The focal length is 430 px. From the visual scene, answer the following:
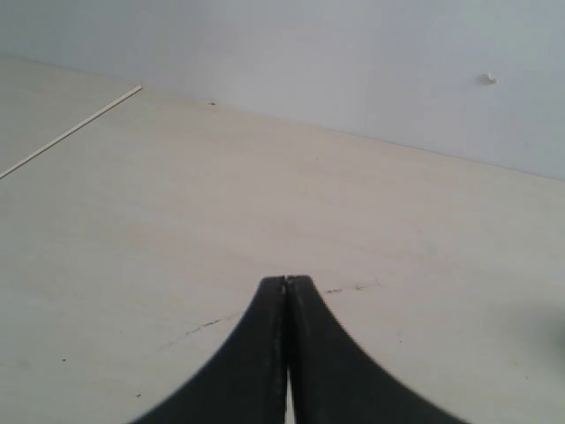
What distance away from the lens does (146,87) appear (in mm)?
718

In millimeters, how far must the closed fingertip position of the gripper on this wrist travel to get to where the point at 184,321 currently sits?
240

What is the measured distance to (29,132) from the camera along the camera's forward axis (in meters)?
0.546

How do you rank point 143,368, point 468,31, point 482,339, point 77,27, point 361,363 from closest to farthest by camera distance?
1. point 361,363
2. point 143,368
3. point 482,339
4. point 468,31
5. point 77,27

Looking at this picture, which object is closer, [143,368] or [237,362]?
[237,362]

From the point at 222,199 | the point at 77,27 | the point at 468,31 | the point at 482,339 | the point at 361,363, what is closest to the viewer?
the point at 361,363

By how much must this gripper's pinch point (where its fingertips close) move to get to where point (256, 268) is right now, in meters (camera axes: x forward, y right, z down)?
(0.278, -0.024, 0.038)

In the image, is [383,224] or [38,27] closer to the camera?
[383,224]

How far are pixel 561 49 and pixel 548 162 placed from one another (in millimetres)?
166

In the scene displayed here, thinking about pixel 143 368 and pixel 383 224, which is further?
pixel 383 224

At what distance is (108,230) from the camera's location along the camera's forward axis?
41.2 centimetres

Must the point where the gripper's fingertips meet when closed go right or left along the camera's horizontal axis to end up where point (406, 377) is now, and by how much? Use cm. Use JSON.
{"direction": "right", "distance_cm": 9.1}

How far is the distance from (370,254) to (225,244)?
0.478 feet

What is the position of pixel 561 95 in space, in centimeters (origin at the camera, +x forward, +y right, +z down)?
(60.3, 38.4, -13.2)

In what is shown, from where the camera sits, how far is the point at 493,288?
0.423 meters

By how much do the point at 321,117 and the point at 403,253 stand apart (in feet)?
0.999

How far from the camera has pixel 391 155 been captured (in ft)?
2.130

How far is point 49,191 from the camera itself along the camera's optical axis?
45.0 cm

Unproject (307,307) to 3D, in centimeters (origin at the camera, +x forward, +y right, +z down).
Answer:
(9.6, 0.6, 2.5)

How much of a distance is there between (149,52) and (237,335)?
26.42 inches

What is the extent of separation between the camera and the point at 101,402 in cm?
27.6

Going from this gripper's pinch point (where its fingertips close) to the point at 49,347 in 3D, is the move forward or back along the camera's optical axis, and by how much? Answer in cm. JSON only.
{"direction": "forward", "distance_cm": 18.2}

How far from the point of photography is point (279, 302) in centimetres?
9.9

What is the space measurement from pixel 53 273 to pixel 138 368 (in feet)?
0.392

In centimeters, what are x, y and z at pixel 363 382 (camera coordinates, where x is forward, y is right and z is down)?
(6.9, 1.3, 3.0)

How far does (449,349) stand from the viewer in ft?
1.152

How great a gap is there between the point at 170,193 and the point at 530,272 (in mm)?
387
